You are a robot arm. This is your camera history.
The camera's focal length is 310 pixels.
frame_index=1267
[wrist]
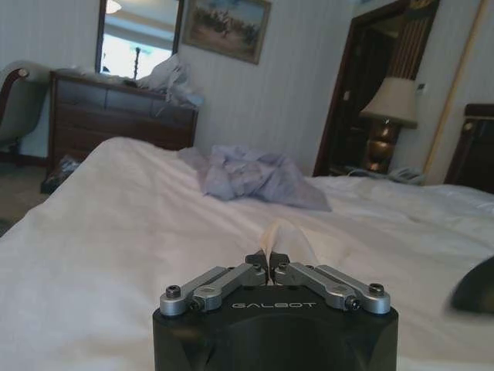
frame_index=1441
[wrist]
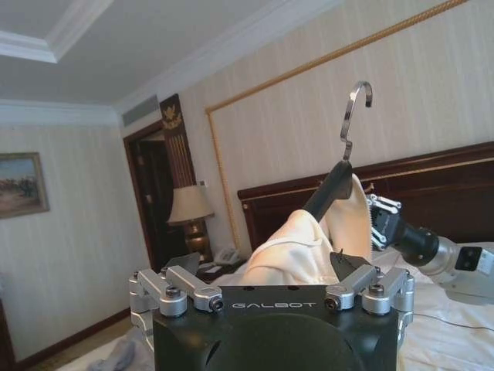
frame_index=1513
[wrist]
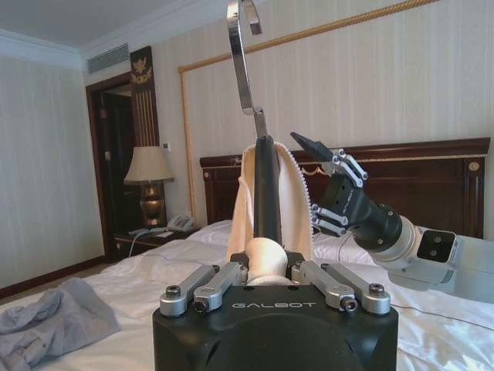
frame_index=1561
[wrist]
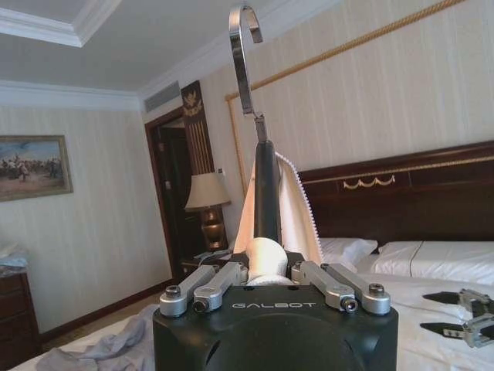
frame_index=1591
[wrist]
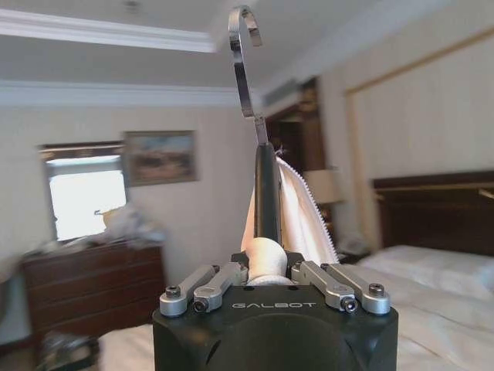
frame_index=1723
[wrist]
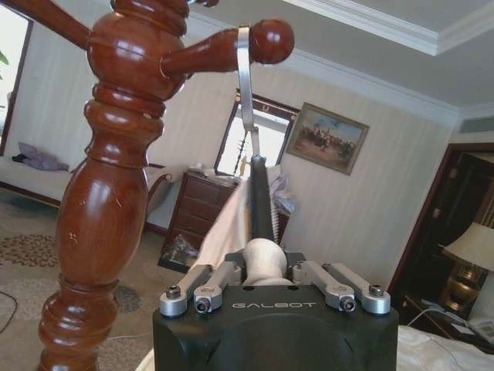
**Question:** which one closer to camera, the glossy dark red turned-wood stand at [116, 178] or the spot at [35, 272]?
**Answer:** Pretty sure it's the glossy dark red turned-wood stand at [116, 178].

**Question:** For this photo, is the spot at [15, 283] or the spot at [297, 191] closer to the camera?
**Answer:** The closer one is the spot at [15, 283].

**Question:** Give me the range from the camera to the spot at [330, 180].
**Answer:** Close to 3.58 m.

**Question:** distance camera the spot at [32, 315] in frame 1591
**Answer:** Somewhere near 2.48 m.

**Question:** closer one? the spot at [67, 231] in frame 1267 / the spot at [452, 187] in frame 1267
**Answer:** The spot at [67, 231] in frame 1267, by the look of it.

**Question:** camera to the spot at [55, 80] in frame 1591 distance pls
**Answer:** Close to 2.94 m.

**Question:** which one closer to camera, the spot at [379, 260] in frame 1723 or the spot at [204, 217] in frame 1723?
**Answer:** Should be the spot at [204, 217] in frame 1723.

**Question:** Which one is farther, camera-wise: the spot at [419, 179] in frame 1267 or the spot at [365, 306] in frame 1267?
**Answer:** I think the spot at [419, 179] in frame 1267.

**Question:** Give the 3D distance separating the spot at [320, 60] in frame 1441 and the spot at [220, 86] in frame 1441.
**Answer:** I get 0.95 m.

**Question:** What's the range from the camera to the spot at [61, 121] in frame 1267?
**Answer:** Around 2.40 m.

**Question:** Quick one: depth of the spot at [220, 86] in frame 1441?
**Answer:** Around 2.71 m.

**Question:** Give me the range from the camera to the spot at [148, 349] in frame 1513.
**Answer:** Looks like 0.93 m.

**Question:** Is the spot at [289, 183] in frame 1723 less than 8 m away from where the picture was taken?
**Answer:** yes

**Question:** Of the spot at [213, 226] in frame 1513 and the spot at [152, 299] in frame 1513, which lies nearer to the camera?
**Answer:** Closer: the spot at [152, 299] in frame 1513

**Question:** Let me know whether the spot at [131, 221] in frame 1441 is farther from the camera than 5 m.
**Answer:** no

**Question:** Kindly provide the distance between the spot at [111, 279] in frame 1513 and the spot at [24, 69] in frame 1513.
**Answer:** The distance is about 2.66 m.

